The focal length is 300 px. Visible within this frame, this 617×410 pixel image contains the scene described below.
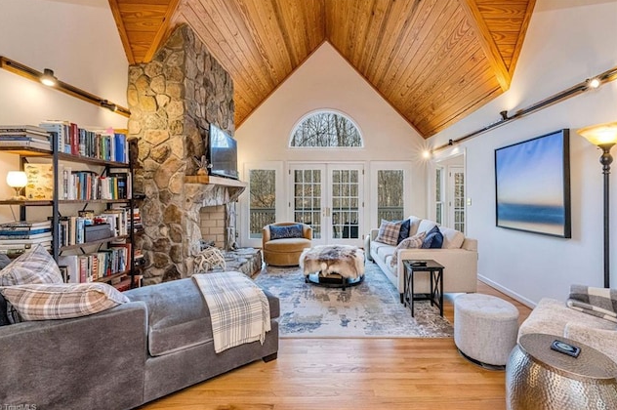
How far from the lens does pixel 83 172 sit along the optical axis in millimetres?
2738

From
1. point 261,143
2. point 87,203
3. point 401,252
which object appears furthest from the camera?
point 261,143

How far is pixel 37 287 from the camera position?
1551mm

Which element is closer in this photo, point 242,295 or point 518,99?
point 242,295

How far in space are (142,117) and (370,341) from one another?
3.55 metres

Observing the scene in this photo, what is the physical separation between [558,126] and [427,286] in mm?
2105

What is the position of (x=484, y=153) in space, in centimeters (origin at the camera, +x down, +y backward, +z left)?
(-75, -437, -260)

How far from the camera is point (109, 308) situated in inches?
65.3

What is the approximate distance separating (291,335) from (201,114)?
10.0 ft

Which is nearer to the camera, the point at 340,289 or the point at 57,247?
the point at 57,247

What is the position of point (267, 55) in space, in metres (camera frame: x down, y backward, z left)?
(-2.64, -5.22, 0.71)

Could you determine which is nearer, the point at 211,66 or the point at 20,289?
the point at 20,289

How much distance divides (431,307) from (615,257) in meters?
1.62

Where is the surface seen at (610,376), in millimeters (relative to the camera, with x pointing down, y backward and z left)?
(727, -1259, -1281)

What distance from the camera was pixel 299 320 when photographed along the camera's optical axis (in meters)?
3.01

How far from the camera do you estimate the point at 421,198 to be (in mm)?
6848

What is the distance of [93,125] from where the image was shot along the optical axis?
124 inches

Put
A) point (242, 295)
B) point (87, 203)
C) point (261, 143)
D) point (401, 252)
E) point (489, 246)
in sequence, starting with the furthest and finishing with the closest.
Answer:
point (261, 143)
point (489, 246)
point (401, 252)
point (87, 203)
point (242, 295)

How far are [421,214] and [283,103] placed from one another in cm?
404

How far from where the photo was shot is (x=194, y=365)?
1928 mm

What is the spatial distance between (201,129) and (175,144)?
0.57 m

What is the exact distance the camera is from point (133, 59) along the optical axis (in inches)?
139

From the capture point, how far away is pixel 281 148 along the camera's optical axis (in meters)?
6.74
